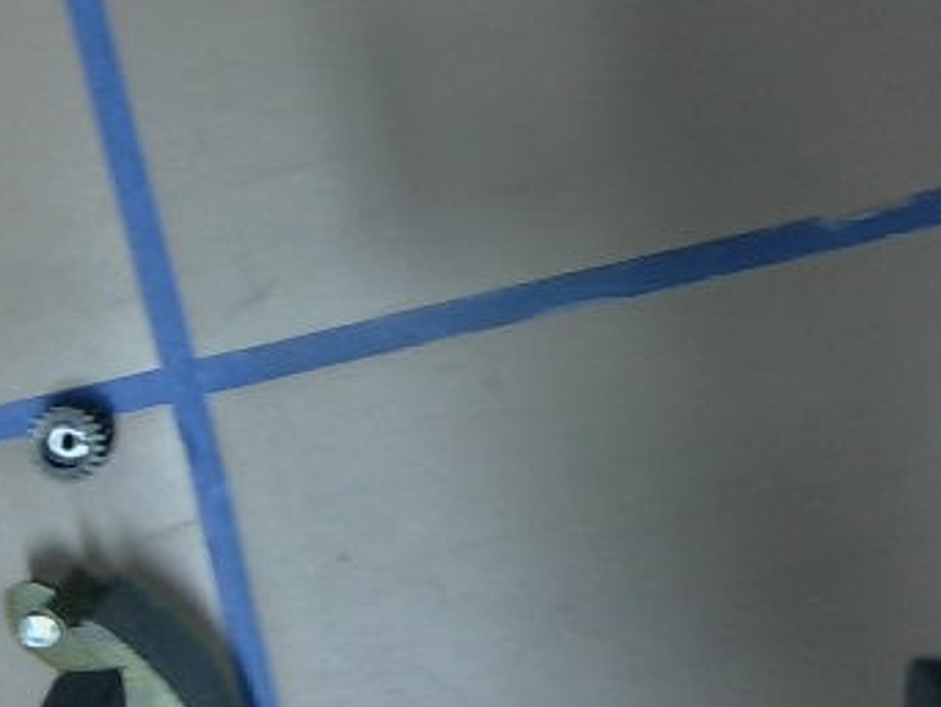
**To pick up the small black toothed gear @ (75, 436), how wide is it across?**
2.0 cm

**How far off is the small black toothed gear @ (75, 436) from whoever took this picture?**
34.6 cm

